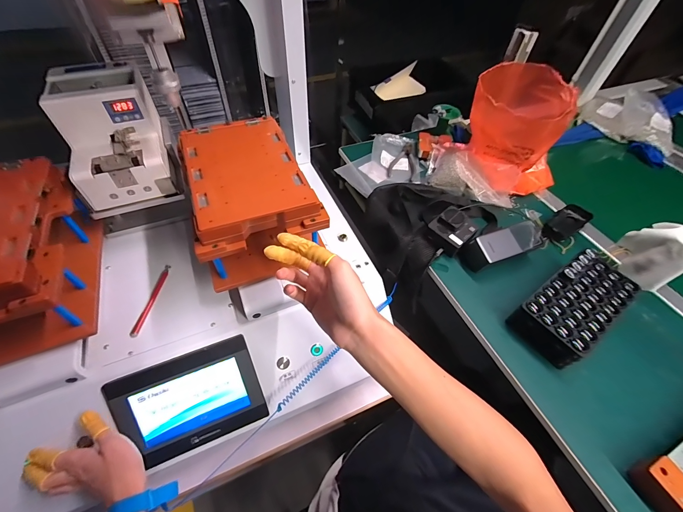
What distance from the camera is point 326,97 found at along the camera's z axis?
147.4 cm

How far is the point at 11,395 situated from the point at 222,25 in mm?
1174

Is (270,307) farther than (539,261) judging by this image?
No

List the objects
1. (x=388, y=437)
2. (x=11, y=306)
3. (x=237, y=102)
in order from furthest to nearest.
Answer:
1. (x=237, y=102)
2. (x=388, y=437)
3. (x=11, y=306)

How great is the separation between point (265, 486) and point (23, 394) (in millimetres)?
705

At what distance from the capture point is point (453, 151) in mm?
692

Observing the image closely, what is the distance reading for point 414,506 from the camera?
1.538 feet

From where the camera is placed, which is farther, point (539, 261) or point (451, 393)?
point (539, 261)

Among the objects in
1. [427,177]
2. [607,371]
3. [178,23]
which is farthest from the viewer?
[427,177]

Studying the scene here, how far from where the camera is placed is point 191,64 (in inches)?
44.64

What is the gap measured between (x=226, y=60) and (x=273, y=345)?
1119 millimetres

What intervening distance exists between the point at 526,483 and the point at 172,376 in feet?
1.548

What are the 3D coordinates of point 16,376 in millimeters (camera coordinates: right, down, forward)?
(-432, 160, 410)

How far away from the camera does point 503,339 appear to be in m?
0.480

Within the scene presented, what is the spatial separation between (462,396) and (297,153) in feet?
2.000

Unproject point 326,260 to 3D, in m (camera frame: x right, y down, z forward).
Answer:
(-0.016, 0.005, 0.338)

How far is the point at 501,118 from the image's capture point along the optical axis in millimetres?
570

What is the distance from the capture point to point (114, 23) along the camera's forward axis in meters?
0.342

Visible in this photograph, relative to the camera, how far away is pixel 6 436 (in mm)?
421

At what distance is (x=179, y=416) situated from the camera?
47.3 cm

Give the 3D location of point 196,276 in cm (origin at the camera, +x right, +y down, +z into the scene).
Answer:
(-26.0, 3.7, 55.2)

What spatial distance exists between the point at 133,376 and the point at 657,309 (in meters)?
0.839

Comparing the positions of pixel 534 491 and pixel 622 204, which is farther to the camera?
pixel 622 204
